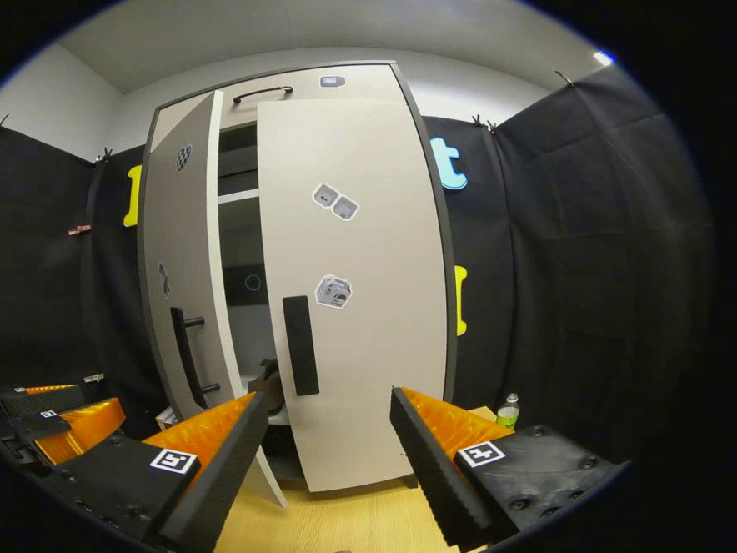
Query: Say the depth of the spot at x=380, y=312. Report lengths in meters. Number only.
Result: 0.378
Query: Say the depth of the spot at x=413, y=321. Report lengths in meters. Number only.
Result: 0.387
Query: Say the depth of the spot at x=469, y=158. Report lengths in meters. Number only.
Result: 1.076
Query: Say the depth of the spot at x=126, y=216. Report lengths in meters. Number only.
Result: 0.712
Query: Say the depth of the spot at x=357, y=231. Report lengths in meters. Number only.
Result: 0.369
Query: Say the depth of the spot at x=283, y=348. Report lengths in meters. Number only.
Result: 0.344
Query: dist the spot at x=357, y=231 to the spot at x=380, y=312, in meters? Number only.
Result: 0.134
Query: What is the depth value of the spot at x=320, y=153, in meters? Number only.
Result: 0.355
